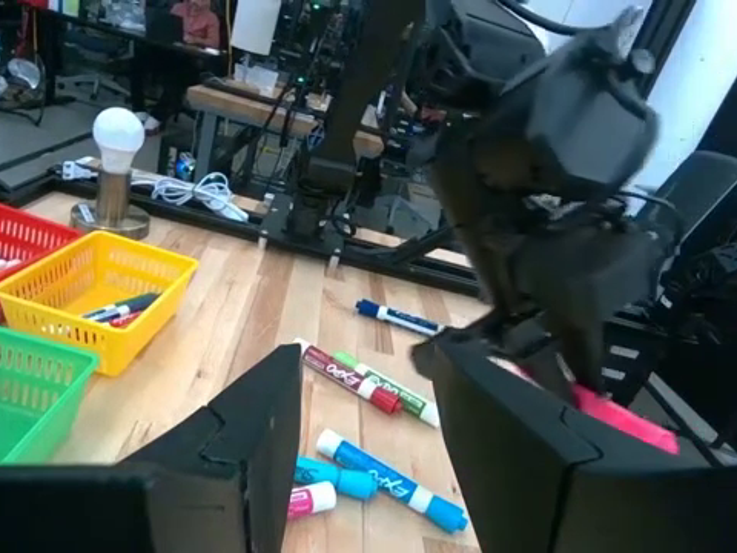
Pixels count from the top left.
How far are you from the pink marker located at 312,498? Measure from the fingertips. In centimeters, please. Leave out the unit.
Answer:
25.8
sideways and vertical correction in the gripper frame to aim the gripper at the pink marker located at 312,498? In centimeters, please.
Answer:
2.1 left; 19.6 down
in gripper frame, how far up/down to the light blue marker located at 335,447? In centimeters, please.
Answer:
19.5 down
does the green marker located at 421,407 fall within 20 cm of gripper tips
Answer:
Nope
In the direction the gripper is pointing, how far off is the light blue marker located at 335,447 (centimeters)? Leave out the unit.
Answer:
21.8
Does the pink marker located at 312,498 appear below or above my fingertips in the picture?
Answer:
Below
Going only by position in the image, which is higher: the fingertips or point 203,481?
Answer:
The fingertips
